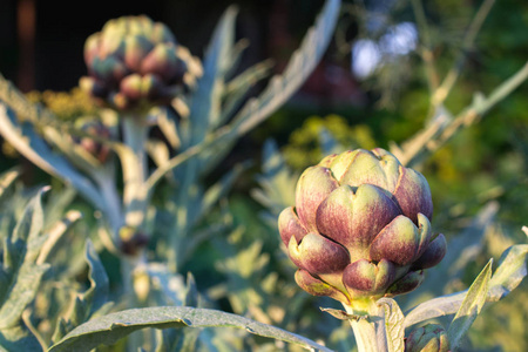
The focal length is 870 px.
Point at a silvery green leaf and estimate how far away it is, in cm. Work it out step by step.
Location: (211, 80)
Edge pixels: (191, 146), (232, 6)
Size in the image = sqrt((232 - 191)^2 + (146 - 6)^2) = 146 px
True size: about 12.4 cm
Depth = focal length * true size / size in the image = 870 * 12.4 / 146 = 73.9 cm
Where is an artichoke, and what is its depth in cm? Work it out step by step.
Location: (360, 228)
Edge pixels: (281, 235), (430, 221)
Size in the image = sqrt((430 - 281)^2 + (235 - 221)^2) = 150 px
True size: about 7.4 cm
Depth = focal length * true size / size in the image = 870 * 7.4 / 150 = 42.9 cm
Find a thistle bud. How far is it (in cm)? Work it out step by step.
Location: (137, 65)
Edge pixels: (85, 60), (201, 69)
Size in the image = sqrt((201 - 85)^2 + (69 - 60)^2) = 116 px
True size: about 8.8 cm
Depth = focal length * true size / size in the image = 870 * 8.8 / 116 = 66.0 cm
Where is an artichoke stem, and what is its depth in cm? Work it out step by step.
Location: (135, 169)
Edge pixels: (135, 115), (135, 227)
Size in the image = 227 - 115 = 112 px
True size: about 8.8 cm
Depth = focal length * true size / size in the image = 870 * 8.8 / 112 = 68.4 cm
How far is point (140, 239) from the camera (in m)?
0.65
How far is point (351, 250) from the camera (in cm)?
42.8
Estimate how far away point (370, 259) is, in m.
0.43
